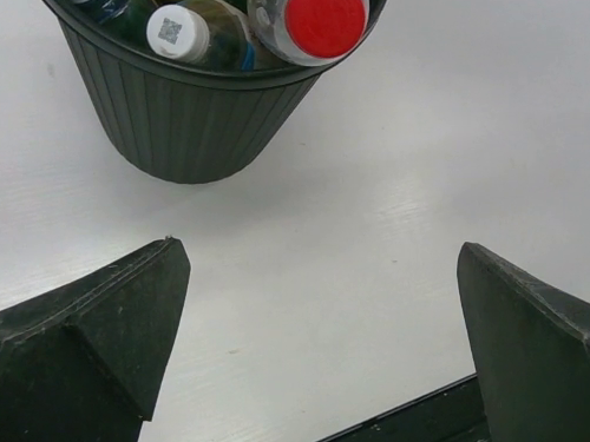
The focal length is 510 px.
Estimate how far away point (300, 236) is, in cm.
55.3
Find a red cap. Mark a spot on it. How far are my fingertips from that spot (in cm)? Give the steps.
Where the fingertips would meet: pixel (319, 250), depth: about 14.9 cm
Red cap: pixel (323, 13), depth: about 19.5 cm
Forward = object depth - fingertip depth = 19.5 - 14.9 = 4.6 cm
Right of the fingertips: about 0.0 cm
Down from the fingertips: about -8.5 cm
Straight-line distance = sqrt(forward^2 + right^2 + down^2) = sqrt(4.6^2 + 0.0^2 + (-8.5)^2) = 9.7 cm
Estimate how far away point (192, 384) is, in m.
0.478
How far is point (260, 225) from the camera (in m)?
0.542
